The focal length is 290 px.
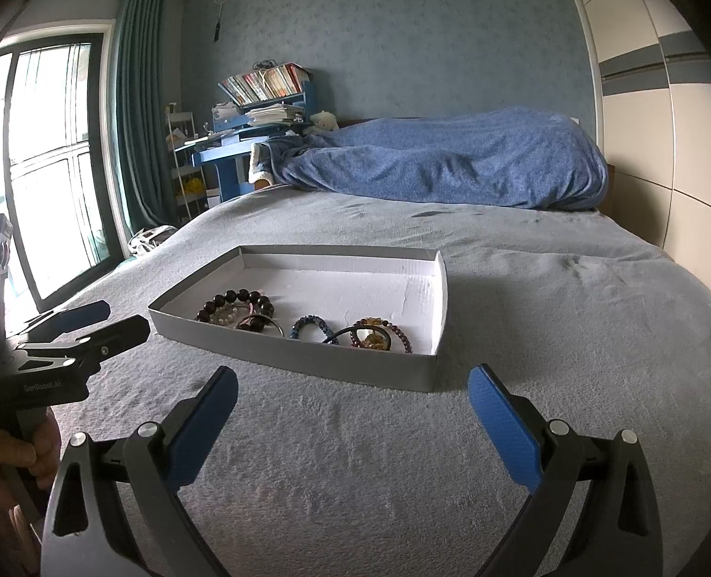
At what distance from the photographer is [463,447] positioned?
0.146 m

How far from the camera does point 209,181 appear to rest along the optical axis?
2.014m

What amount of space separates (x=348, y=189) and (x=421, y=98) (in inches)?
39.46

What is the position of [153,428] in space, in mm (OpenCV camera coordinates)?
(-57, 40, 60)

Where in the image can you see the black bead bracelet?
(235,304)

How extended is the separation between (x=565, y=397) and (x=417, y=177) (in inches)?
35.45

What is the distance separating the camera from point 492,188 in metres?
0.836

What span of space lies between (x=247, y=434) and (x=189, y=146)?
1815 mm

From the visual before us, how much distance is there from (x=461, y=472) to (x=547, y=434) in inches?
3.72

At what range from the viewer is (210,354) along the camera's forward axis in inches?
9.51

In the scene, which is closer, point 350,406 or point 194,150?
point 350,406

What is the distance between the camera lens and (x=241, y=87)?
1.459 meters

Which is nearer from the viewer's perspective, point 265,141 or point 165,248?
point 165,248

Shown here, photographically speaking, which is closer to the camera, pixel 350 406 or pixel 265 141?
pixel 350 406

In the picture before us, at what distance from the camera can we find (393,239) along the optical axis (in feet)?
1.693

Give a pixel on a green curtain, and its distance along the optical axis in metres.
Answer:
(139, 110), 1.295 metres

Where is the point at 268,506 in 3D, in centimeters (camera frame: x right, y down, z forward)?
(-4.6, 11.8, 11.6)

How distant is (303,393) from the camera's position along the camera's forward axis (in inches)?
7.82

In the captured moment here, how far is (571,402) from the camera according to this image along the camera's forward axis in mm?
156
